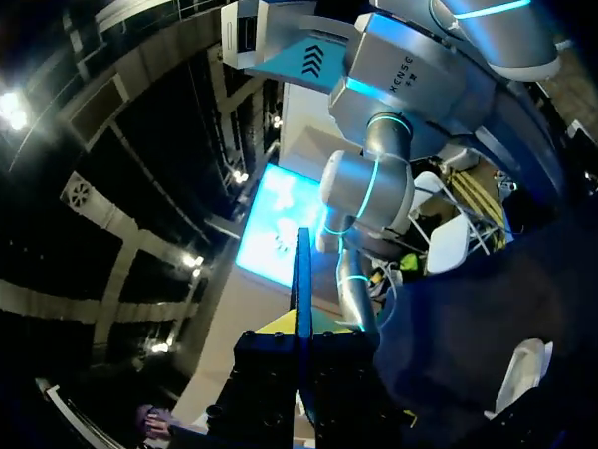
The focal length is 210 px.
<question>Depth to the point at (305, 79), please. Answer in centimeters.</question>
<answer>193.7cm.</answer>
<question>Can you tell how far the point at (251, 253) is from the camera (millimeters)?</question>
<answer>1991mm.</answer>
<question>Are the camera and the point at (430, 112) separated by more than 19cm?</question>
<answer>Yep.</answer>
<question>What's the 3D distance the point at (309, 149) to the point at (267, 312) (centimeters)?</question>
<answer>211.9cm.</answer>
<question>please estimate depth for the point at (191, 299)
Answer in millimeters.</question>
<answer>6090mm.</answer>
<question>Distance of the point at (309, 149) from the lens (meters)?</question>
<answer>2.724m.</answer>
